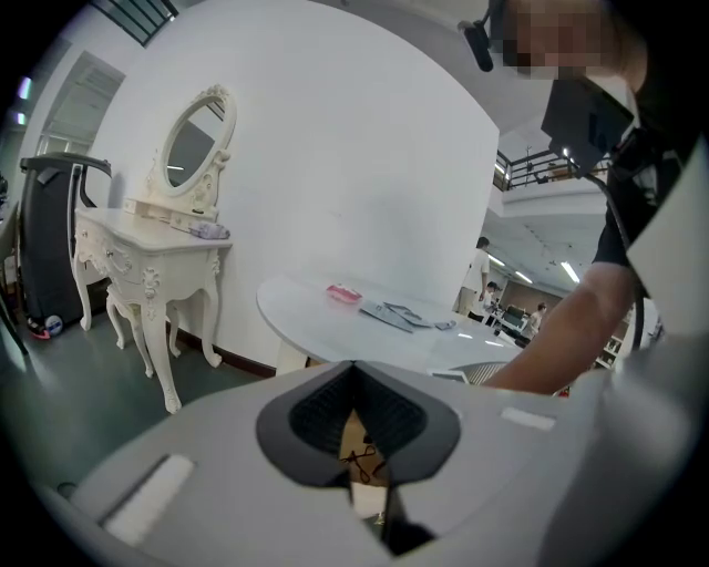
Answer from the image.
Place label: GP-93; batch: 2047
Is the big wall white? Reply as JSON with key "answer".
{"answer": "yes"}
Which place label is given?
GP-93
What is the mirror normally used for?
It is used for looking at your own reflection.
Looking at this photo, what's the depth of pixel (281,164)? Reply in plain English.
Its depth is about 62.0 centimetres.
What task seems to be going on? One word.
Unclear
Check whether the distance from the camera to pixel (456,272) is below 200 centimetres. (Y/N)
Y
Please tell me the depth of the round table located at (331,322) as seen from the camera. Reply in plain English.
I'd estimate 31.7 centimetres.
